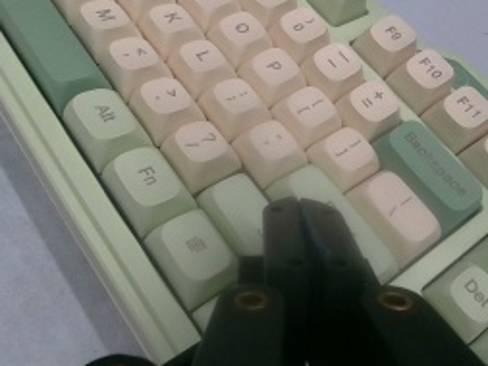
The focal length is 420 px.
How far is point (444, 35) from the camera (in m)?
0.225
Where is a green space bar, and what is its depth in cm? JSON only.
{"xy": [64, 70], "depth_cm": 12.2}
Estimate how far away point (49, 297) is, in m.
0.119
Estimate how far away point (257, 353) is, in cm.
6.1
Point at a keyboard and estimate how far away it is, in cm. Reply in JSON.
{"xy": [197, 104], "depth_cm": 13.1}
